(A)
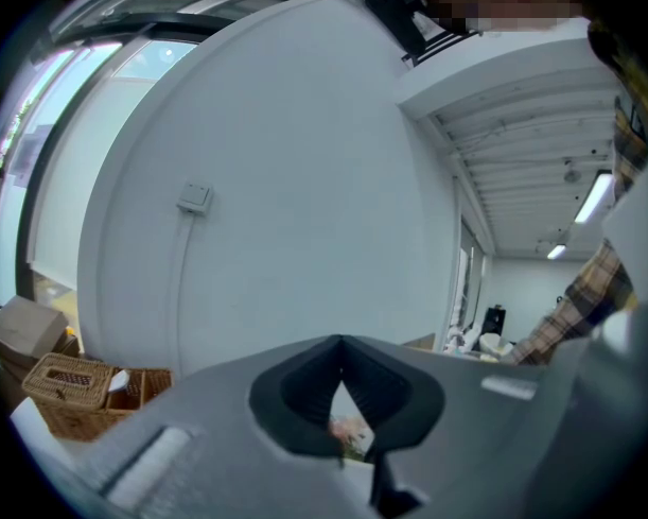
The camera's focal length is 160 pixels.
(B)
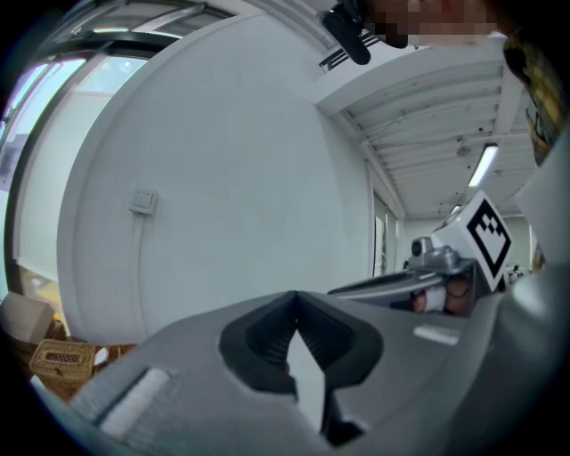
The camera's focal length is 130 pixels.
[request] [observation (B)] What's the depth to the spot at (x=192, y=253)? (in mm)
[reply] approx. 447 millimetres
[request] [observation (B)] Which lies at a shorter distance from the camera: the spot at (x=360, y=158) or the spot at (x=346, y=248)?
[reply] the spot at (x=346, y=248)
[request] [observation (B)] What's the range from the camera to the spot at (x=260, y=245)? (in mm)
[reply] approx. 640 millimetres
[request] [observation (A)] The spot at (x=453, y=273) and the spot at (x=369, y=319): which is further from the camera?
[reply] the spot at (x=453, y=273)
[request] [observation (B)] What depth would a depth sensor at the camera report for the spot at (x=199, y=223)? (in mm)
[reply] approx. 468 millimetres
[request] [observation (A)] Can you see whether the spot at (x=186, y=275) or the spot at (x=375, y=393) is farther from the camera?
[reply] the spot at (x=186, y=275)
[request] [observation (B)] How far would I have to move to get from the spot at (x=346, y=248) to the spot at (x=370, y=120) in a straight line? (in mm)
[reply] approx. 1727 millimetres
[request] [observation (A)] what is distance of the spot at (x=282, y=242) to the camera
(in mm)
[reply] approx. 538 millimetres
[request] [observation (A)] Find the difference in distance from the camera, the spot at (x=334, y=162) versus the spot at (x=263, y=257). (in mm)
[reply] approx. 125 millimetres
